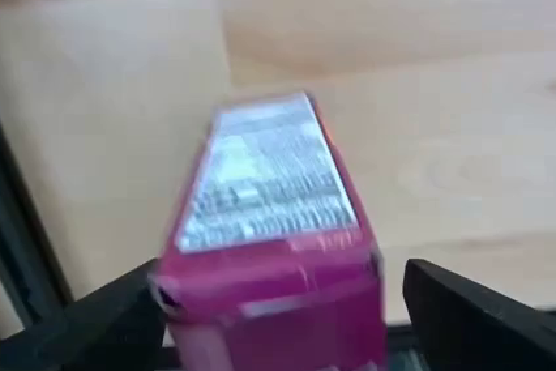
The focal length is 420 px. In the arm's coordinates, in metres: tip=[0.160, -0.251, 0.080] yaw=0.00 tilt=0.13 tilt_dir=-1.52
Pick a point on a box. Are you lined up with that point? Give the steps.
Box: pixel (268, 276)
Spot straight below the gripper: (293, 279)
Gap right in the picture ≈ -0.007 m
Gap up in the picture ≈ 0.019 m
Picture right, in the arm's axes = (cos(yaw), sin(yaw)) = (cos(0.00), sin(0.00)) = (1.000, 0.000)
Picture up, in the arm's axes = (-sin(yaw), cos(yaw)) = (0.000, 1.000)
Move = gap right * picture right + gap up * picture up = -0.007 * (1.000, 0.000) + 0.019 * (0.000, 1.000) = (-0.007, 0.019) m
New position = tip + move = (0.160, -0.251) + (-0.007, 0.019) = (0.153, -0.232) m
Distance to move = sqrt((-0.007)^2 + 0.019^2) = 0.02025 m
Lined up (within 0.02 m)? 0.02025 >= 0.02, so no
